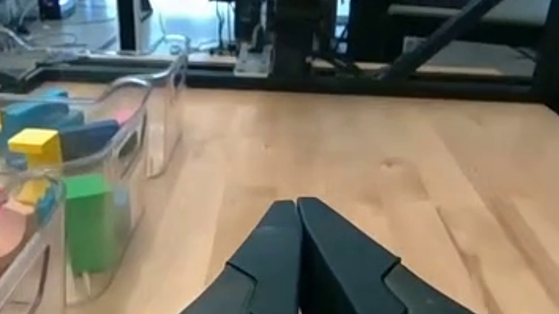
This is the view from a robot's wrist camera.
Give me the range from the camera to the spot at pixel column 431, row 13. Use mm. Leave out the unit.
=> 1051
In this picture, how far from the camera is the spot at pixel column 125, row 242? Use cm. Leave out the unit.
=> 37.9
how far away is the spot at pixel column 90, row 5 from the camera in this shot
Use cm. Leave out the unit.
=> 506.7
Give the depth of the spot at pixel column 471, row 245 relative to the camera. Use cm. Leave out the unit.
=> 41.6
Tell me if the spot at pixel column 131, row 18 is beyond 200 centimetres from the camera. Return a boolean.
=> true
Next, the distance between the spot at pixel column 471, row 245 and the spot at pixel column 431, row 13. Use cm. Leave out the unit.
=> 74.8
